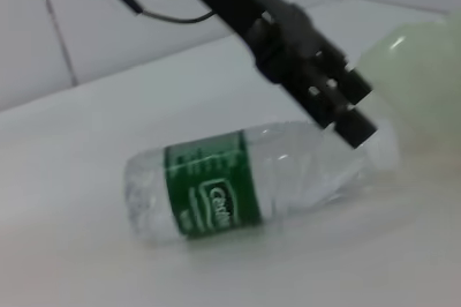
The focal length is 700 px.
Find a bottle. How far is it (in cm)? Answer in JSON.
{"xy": [250, 177], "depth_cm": 43.2}
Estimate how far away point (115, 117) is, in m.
0.73
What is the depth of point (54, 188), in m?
0.59
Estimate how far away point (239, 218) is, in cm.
43.7
